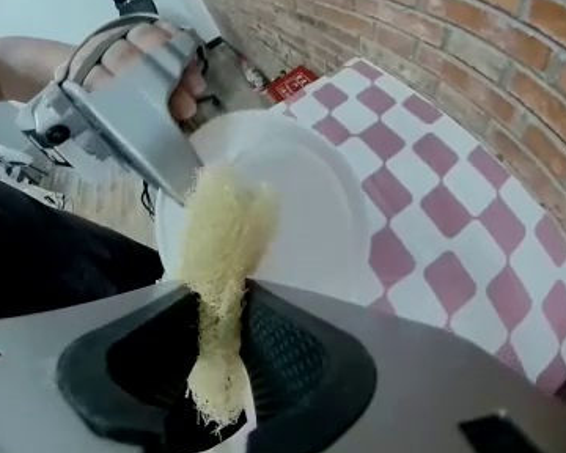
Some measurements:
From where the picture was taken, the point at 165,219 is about 11.5 centimetres away.
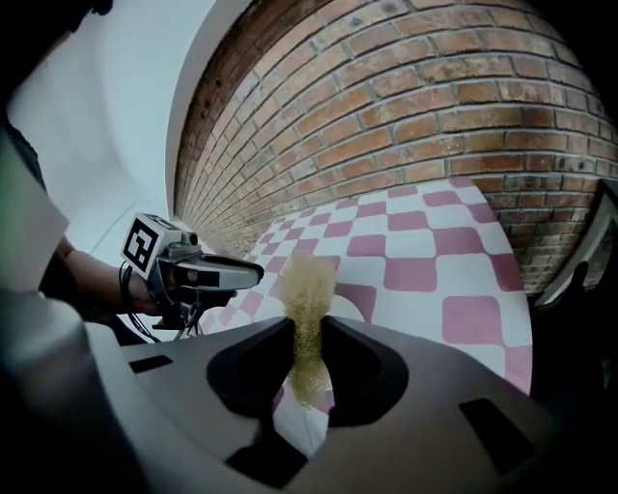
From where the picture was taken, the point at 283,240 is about 53.3 centimetres away.
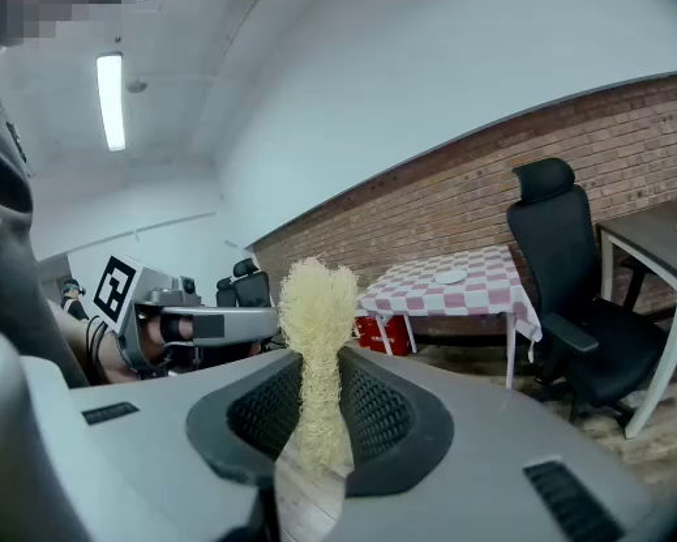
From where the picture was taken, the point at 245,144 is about 197.3 centimetres away.
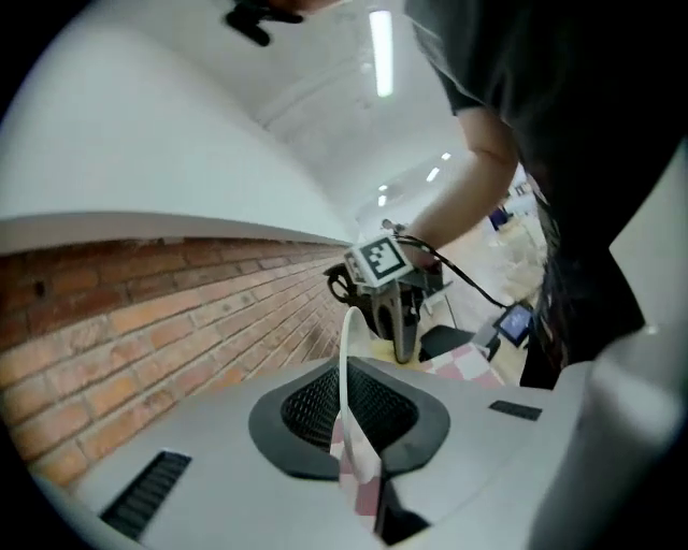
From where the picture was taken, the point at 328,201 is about 242.7 centimetres away.
